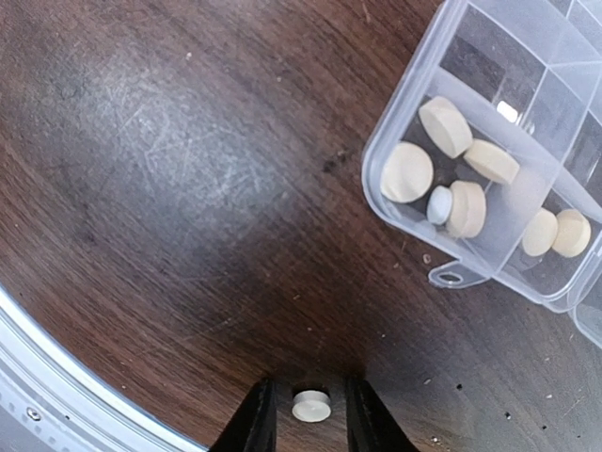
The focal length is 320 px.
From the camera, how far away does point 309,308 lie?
8.0cm

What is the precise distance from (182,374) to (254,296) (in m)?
0.043

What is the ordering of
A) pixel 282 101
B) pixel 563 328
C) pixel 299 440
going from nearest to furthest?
pixel 282 101
pixel 563 328
pixel 299 440

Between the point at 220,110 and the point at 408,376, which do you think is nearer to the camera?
the point at 220,110

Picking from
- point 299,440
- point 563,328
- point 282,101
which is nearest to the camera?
point 282,101

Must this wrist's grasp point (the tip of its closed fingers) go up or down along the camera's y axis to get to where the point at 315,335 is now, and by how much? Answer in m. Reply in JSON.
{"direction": "up", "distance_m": 0.024}

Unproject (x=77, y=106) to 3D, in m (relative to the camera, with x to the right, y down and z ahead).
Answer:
(-0.058, -0.030, 0.063)

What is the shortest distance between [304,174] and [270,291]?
0.031 meters

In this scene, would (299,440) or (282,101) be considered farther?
(299,440)

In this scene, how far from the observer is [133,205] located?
72 mm

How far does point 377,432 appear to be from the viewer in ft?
0.204

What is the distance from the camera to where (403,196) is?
0.204ft

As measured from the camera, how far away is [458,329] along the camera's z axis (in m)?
0.082

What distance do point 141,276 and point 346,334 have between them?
59 millimetres

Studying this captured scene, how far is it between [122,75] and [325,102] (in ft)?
0.157

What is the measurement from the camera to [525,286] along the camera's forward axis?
0.062m

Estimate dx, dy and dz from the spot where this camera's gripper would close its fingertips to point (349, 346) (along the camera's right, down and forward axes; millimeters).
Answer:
(11, -20, -8)

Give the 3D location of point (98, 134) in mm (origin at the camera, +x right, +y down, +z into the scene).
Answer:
(-51, -22, 66)

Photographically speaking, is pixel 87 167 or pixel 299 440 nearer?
pixel 87 167

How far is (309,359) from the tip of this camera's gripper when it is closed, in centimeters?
1.6

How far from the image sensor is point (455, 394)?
9.3 centimetres

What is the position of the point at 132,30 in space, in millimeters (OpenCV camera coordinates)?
(-40, -45, 57)

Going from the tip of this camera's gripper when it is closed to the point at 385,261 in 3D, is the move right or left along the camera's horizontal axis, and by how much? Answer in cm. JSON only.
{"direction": "right", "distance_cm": 1.7}

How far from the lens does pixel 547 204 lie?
62 millimetres

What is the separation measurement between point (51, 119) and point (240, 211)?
0.060 meters

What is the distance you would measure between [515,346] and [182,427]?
129 mm

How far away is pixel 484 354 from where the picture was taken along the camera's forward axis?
0.086m
